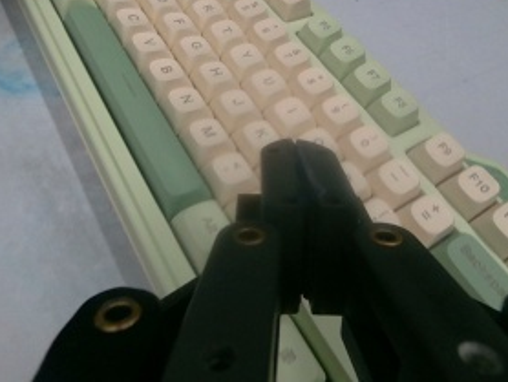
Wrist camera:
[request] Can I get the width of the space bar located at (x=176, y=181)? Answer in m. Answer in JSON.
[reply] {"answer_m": 0.017}
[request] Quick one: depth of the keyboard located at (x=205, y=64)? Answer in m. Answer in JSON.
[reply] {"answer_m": 0.177}
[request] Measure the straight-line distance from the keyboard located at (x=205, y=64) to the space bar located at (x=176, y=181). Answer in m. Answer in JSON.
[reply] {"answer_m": 0.062}
